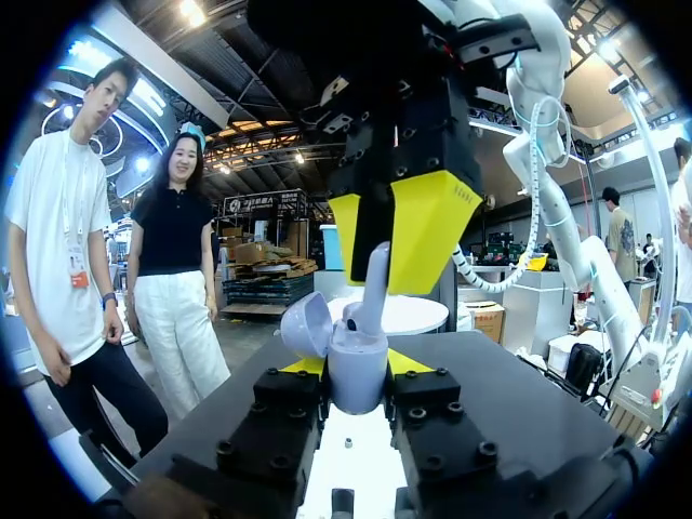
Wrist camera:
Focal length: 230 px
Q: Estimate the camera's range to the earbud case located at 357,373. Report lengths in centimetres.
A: Looks like 7.8 centimeters.
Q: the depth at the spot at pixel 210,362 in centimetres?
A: I'd estimate 68.5 centimeters.
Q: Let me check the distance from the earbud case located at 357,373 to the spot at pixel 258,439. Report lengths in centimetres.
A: Best guess: 4.3 centimeters.
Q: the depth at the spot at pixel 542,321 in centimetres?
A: Somewhere near 142.4 centimeters.
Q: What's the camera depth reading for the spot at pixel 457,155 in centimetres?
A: The spot at pixel 457,155 sits about 5.4 centimeters away.
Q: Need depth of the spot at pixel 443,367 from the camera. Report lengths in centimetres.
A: 46.0 centimeters from the camera.
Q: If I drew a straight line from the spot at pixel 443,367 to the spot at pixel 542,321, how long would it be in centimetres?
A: Around 171.2 centimeters.
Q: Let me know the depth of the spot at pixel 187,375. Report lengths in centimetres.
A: The camera is 63.9 centimeters from the spot at pixel 187,375.
